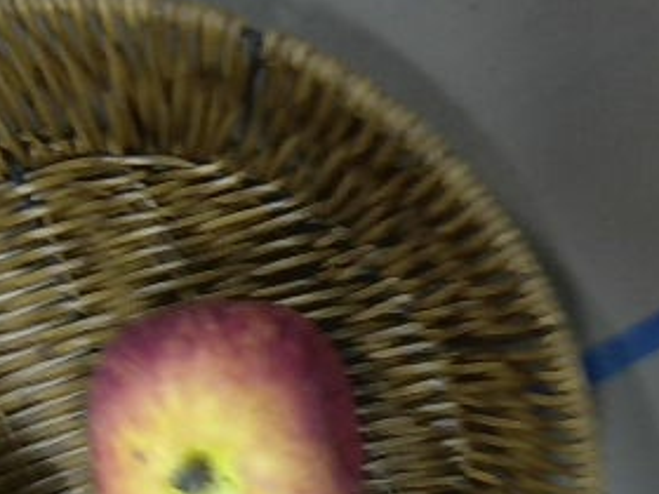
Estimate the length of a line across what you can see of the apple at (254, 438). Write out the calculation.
Physical size ≈ 6.1 cm
Endpoints: (95, 465), (357, 421)
Size in the image = √((357 − 95)² + (465 − 421)²) = 266 px
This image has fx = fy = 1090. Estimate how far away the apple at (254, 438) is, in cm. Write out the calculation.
Distance from the camera = focal length × physical size / size in the image = 1090 × 6.1 / 266 = 25.0 cm
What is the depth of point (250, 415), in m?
0.239
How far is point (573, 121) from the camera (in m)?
0.291
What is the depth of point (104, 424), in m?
0.243
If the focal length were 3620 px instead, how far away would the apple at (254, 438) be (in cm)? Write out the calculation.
Distance from the camera = focal length × physical size / size in the image = 3620 × 6.1 / 266 = 83.0 cm
